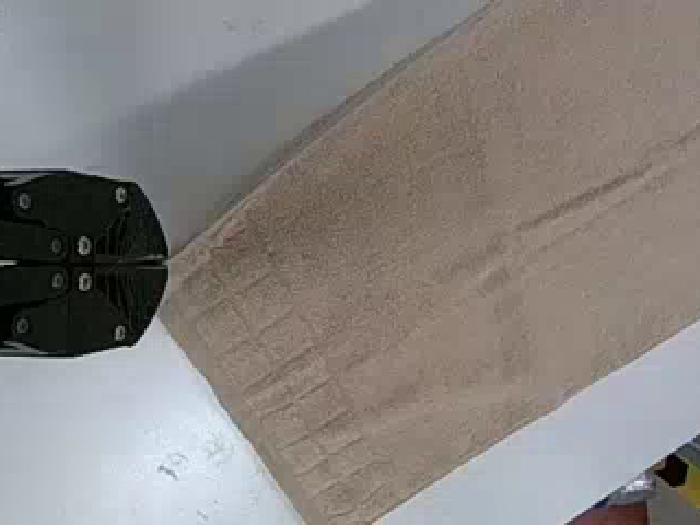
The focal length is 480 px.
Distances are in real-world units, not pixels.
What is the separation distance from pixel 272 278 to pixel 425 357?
0.434 feet

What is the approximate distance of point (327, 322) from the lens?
0.989 ft

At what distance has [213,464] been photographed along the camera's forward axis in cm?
31.0

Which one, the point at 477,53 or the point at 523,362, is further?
the point at 523,362

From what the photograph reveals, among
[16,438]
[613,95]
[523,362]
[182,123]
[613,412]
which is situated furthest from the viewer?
[613,412]

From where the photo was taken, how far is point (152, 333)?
0.861 feet

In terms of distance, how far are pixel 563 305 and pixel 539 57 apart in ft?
0.60

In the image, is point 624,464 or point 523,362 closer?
point 523,362

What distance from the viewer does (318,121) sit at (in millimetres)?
253

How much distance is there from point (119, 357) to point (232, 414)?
0.266ft

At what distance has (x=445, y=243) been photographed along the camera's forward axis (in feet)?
1.02

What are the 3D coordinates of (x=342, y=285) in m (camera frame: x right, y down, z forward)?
(-0.005, 0.014, 0.296)

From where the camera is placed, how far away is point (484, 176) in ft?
1.00

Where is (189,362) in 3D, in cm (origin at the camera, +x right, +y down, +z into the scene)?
(-9.6, 5.9, 27.7)

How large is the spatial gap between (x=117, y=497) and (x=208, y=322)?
133mm

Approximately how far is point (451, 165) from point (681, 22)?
179mm

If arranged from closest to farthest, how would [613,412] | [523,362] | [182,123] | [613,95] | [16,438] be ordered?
[182,123] < [16,438] < [613,95] < [523,362] < [613,412]

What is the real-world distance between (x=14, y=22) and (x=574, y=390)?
456 millimetres

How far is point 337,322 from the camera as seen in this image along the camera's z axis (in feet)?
1.00

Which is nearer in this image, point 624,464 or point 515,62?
point 515,62

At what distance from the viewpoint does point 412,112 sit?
27.1 centimetres

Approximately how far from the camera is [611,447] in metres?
0.47

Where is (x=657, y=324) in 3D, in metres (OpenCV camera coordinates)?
(0.265, 0.054, 0.422)
